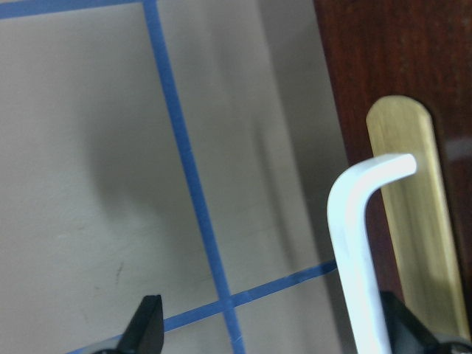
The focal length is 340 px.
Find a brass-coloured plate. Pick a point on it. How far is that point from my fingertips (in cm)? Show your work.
Where the fingertips would meet: pixel (264, 301), depth ≈ 16.0 cm
Brass-coloured plate: pixel (399, 122), depth ≈ 14.0 cm
Forward = object depth - fingertip depth = 14.0 - 16.0 = -2.0 cm
Right of the fingertips ≈ 5.4 cm
Down from the fingertips ≈ -8.1 cm
Distance = √(forward² + right² + down²) = √((-2.0)² + 5.4² + (-8.1)²) = 9.9 cm
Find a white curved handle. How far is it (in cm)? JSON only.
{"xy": [351, 192], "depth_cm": 13.2}
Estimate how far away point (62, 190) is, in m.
0.23
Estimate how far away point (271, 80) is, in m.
0.27
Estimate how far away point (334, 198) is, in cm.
13.8
